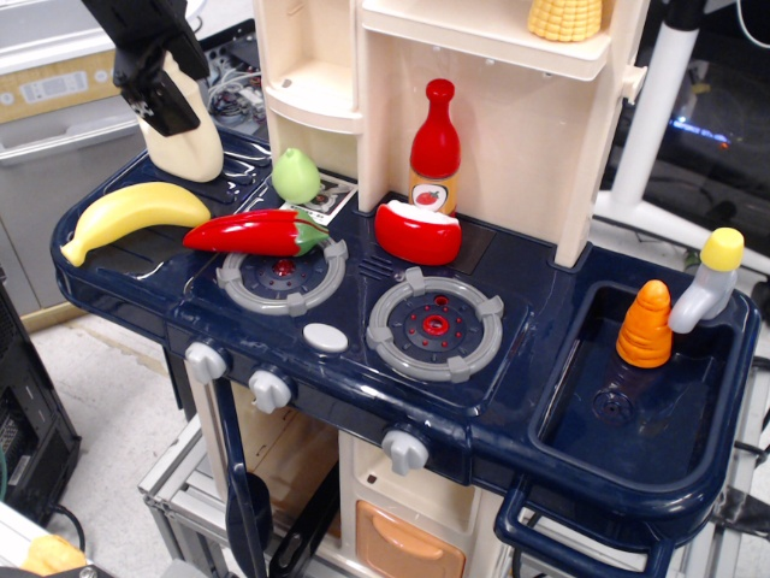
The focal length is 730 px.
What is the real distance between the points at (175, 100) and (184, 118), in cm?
1.6
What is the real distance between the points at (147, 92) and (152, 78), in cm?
0.9
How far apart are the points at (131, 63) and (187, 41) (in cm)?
7.5
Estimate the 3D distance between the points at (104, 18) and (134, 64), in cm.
3.4
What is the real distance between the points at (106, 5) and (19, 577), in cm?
32.6
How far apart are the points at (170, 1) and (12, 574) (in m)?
0.332
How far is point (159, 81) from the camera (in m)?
0.457
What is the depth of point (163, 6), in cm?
44.1
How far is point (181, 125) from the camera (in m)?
0.498
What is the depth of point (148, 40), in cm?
45.4
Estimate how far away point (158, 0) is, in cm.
43.7
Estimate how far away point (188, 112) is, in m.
0.488
